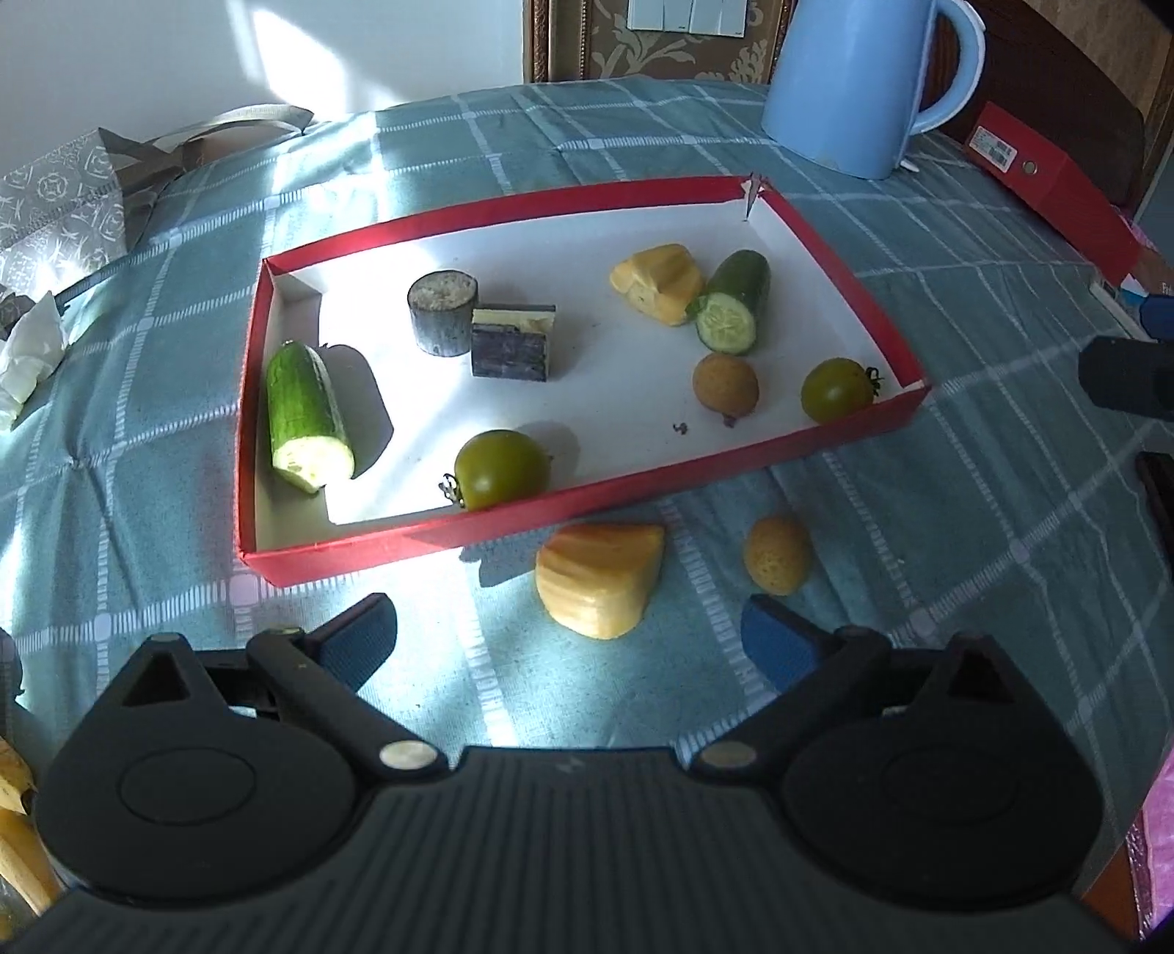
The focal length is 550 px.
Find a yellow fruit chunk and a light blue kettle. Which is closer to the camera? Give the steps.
Yellow fruit chunk: pixel (596, 574), depth: about 18.0 cm
Light blue kettle: pixel (850, 74), depth: about 35.3 cm
Comparison: 18.0 < 35.3
Closer to the camera: yellow fruit chunk
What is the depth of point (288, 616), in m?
0.187
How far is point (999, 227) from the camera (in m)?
0.420
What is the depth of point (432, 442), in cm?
23.4
